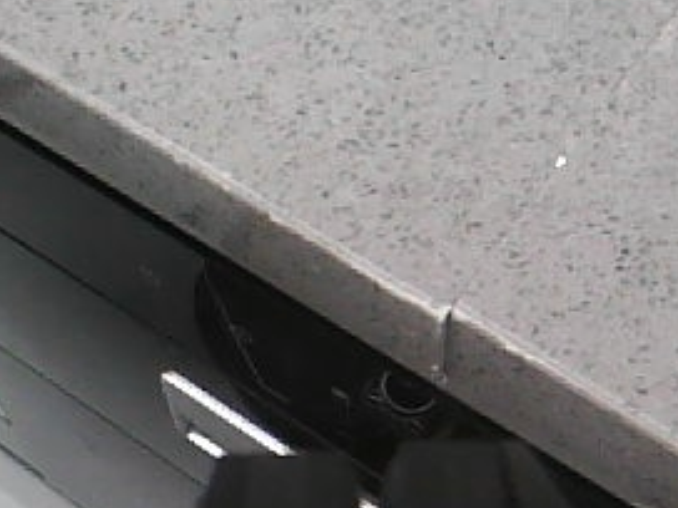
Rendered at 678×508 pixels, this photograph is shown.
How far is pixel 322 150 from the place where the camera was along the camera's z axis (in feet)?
1.16

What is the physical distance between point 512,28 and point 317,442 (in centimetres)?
24.3

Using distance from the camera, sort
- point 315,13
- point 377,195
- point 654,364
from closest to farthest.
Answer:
point 654,364, point 377,195, point 315,13

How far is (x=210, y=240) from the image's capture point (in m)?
0.38

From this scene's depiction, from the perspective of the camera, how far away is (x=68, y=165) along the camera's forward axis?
48.4cm

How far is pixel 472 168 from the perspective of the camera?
13.78 inches

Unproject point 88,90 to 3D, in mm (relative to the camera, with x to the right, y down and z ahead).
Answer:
(-75, -49, 368)

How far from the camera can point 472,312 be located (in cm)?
32.7

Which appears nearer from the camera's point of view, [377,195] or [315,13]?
[377,195]

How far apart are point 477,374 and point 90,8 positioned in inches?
6.53

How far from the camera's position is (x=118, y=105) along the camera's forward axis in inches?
14.35

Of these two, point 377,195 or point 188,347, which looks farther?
point 188,347

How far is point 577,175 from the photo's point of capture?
348 mm

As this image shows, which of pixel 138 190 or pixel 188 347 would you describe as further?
pixel 188 347

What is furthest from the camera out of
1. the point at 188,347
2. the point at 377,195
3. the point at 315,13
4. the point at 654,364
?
the point at 188,347

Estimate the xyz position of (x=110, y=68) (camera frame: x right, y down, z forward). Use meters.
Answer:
(-0.069, -0.056, 0.371)

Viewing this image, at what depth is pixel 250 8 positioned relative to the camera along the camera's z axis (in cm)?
38.2

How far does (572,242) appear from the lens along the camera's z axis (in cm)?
33.7

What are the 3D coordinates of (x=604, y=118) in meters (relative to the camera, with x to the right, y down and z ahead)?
(0.078, -0.040, 0.358)

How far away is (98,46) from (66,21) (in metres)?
0.01

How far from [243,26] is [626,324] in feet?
0.49

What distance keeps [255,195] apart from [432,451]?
243 mm

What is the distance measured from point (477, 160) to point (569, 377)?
2.77 inches
